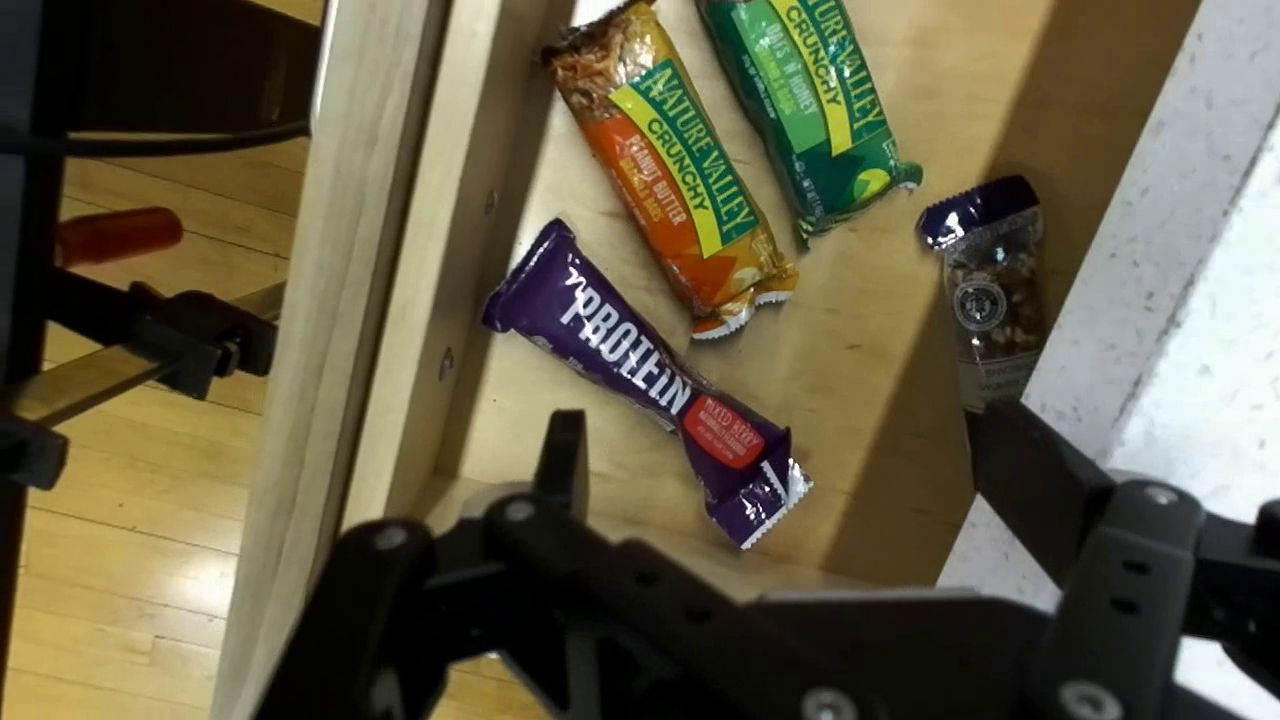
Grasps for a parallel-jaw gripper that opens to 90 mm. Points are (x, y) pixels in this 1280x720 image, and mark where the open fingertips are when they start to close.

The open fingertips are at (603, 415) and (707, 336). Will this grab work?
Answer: Yes

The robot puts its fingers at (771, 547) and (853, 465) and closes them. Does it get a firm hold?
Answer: No

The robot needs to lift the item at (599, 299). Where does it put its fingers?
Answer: [[623, 424], [703, 343]]

